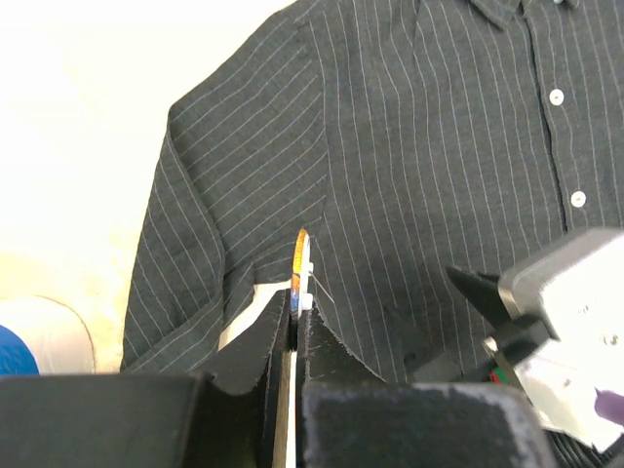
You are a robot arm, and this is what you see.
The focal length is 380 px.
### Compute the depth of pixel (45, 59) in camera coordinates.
28.9 cm

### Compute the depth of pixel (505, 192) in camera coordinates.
29.5 cm

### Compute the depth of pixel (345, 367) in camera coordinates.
7.7 cm

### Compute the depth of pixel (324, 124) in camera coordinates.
28.7 cm

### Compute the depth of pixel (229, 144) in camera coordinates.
29.1 cm

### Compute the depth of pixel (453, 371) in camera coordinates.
16.3 cm

